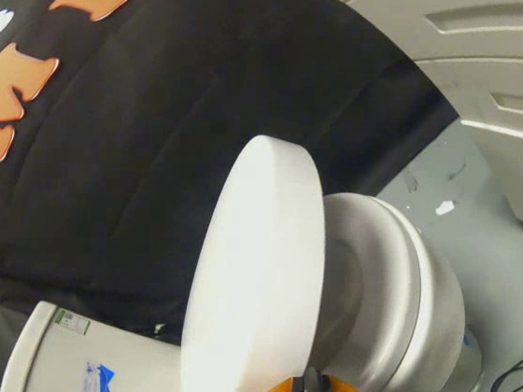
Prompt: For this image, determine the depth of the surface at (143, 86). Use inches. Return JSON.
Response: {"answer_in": 31.0}

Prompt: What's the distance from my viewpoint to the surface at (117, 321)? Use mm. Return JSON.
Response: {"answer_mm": 1065}

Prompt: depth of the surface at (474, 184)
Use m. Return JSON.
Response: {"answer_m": 0.571}

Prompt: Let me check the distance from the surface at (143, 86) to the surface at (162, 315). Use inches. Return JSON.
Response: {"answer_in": 38.2}

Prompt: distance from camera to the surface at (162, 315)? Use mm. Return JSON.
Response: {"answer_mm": 1120}

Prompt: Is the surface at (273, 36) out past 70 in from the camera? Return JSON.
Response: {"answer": false}

